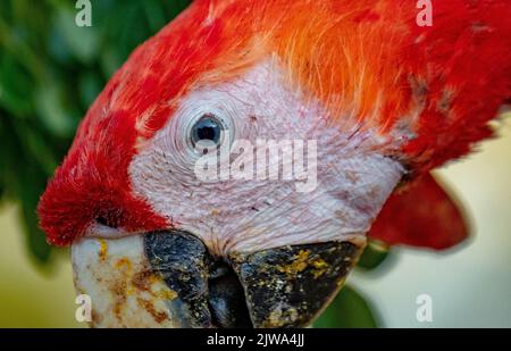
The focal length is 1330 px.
Say which is nearer to the lens: the surface at (422, 268) or the green leaf at (348, 312).
The green leaf at (348, 312).
Say which is nearer to the lens: the surface at (375, 260) or the surface at (224, 195).
The surface at (224, 195).
Measure how far the surface at (228, 9) and the surface at (375, 260) are from each other.
0.16 meters.
Distance of the surface at (228, 9) from the lens?
0.45 meters.
